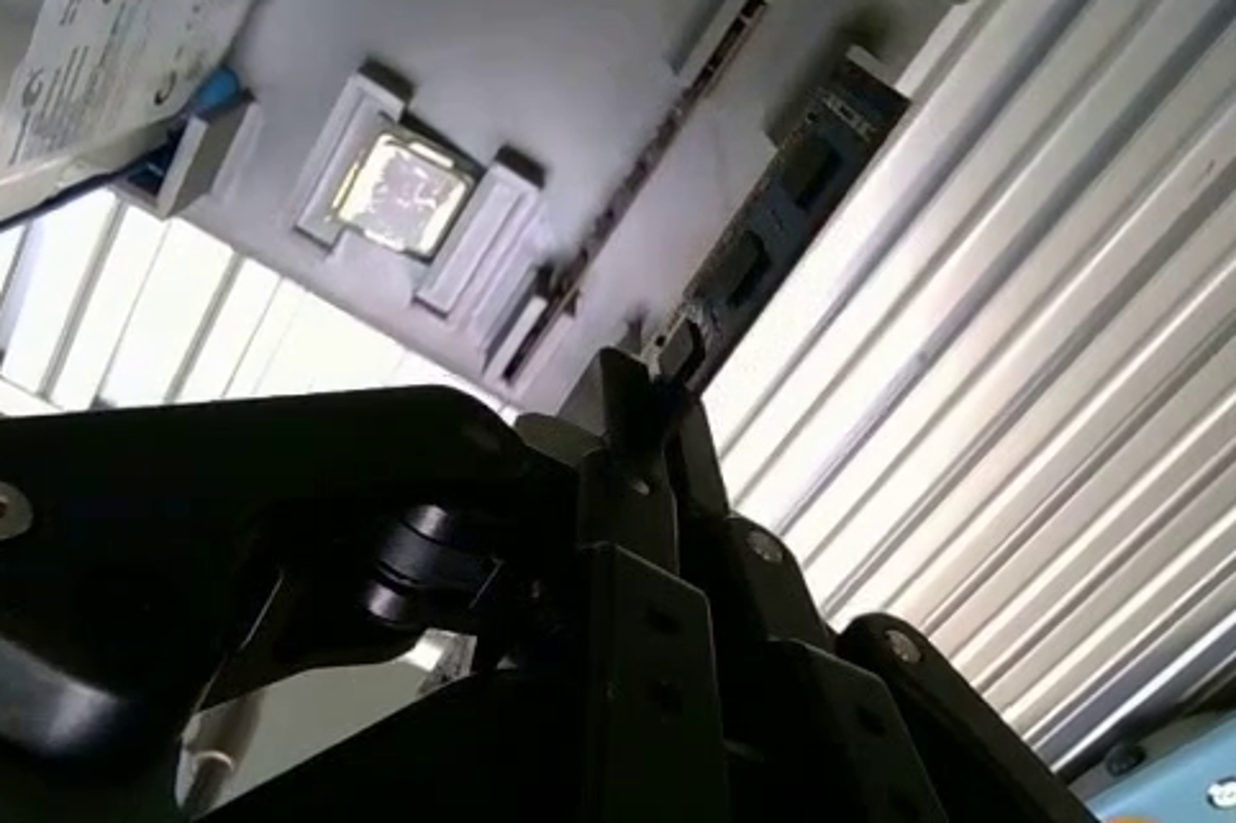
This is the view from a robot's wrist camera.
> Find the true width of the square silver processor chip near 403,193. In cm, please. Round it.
About 3 centimetres.
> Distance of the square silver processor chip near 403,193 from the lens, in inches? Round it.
About 12 inches.
